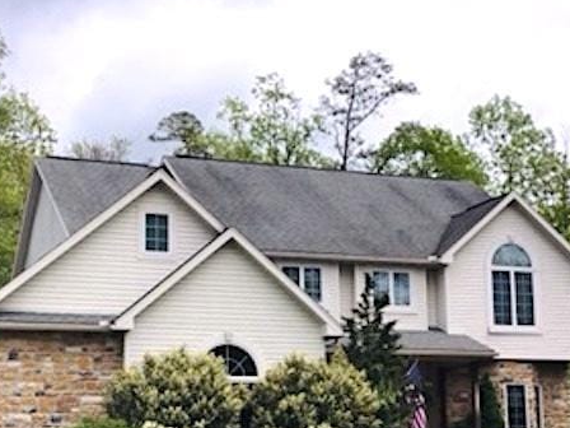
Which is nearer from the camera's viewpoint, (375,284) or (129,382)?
(129,382)

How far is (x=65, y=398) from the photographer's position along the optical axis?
24.9 meters

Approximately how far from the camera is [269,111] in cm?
5056

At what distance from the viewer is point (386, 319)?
30297 millimetres

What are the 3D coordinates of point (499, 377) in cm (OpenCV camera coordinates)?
(539, 411, 3077)

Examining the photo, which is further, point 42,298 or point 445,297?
point 445,297

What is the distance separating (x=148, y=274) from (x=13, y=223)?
51.9 feet

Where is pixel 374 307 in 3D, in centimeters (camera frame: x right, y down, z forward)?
(196, 204, 2676)

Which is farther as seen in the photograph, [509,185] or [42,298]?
[509,185]

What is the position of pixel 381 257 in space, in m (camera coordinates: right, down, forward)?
(2.39, 1.09, 30.58)

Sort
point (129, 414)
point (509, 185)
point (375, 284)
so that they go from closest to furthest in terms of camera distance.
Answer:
point (129, 414)
point (375, 284)
point (509, 185)

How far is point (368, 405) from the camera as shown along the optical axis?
80.2 feet

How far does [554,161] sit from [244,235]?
64.9 ft

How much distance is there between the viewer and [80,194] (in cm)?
2941

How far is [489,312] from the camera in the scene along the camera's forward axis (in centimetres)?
3131

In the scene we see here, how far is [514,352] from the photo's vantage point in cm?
3111

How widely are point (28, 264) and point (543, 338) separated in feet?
44.6

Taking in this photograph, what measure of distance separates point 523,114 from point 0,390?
30025 millimetres

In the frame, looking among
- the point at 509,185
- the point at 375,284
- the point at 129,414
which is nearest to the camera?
the point at 129,414

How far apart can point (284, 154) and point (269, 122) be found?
1.49m

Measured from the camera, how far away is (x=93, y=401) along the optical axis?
25048 millimetres

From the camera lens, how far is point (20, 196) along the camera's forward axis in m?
40.5

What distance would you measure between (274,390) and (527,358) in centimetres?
944
